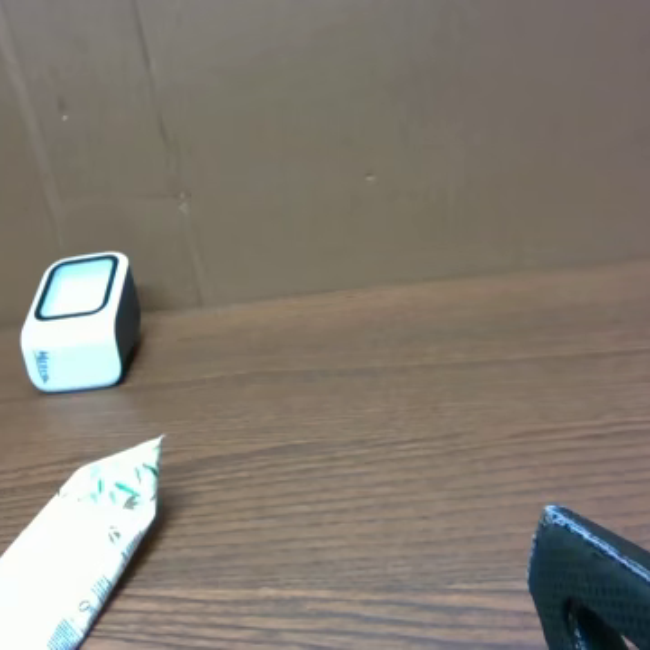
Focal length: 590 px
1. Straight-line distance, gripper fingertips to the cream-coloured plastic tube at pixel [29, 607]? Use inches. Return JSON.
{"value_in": 9.2}
